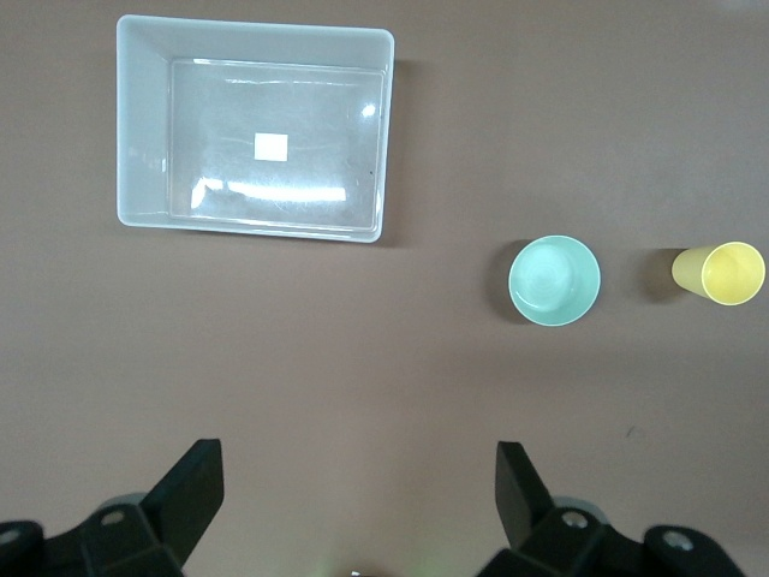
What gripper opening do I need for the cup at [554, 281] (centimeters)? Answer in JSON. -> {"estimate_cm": 11.9}
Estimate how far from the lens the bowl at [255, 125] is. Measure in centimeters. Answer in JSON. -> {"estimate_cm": 62.9}
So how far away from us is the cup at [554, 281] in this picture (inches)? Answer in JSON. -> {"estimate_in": 25.3}
